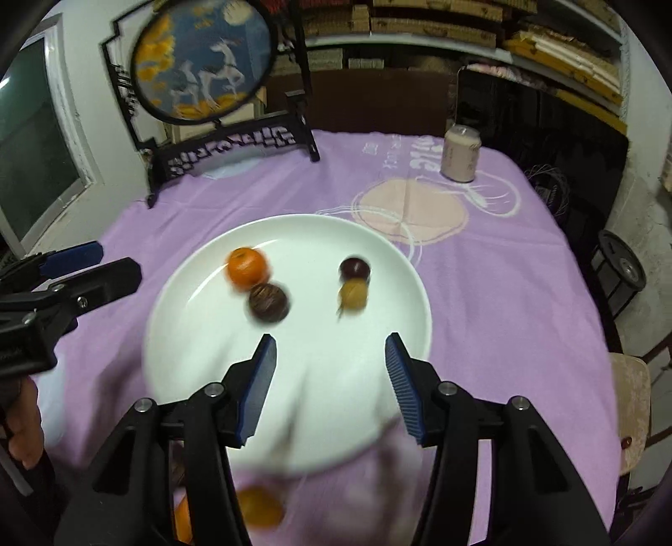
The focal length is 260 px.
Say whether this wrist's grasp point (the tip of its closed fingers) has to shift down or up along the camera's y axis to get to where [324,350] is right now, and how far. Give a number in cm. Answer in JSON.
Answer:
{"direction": "down", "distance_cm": 2.7}

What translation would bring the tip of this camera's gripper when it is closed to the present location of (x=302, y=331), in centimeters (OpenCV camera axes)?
(-2.8, 1.4, 9.4)

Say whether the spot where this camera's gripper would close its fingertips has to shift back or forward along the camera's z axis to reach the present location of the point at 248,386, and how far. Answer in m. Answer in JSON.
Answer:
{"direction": "back", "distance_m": 0.050}

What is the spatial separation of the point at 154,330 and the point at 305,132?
1.464 feet

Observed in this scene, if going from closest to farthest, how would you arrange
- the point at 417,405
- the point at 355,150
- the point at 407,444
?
1. the point at 417,405
2. the point at 407,444
3. the point at 355,150

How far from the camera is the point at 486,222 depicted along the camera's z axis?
11.98 inches

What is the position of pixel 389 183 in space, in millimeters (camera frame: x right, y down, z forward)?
(91, -146, 391)

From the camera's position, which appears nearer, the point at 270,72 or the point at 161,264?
the point at 161,264

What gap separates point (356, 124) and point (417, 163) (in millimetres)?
737

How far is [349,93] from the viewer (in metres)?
0.92

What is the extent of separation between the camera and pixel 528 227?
0.944ft

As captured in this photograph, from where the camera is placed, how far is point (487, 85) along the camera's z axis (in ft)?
6.54

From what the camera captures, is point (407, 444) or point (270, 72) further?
point (270, 72)

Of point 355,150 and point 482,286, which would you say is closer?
point 482,286

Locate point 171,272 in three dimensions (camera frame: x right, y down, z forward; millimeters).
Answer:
(-210, -3, 291)

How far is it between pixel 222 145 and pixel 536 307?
24.03 inches

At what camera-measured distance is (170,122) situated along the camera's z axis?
0.39m

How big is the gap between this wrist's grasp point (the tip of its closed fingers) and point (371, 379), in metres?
0.08

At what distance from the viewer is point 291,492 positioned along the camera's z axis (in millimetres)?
136

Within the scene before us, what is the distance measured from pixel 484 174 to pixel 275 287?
0.43 metres

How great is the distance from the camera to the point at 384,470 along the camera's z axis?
0.14 m

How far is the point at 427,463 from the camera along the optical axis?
141mm

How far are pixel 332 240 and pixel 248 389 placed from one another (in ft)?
0.72

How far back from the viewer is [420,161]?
1.473ft

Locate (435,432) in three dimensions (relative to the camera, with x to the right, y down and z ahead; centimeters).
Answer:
(3.0, 4.6, 6.1)

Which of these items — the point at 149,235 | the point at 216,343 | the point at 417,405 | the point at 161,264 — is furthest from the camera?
the point at 149,235

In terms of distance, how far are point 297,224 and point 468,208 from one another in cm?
24.3
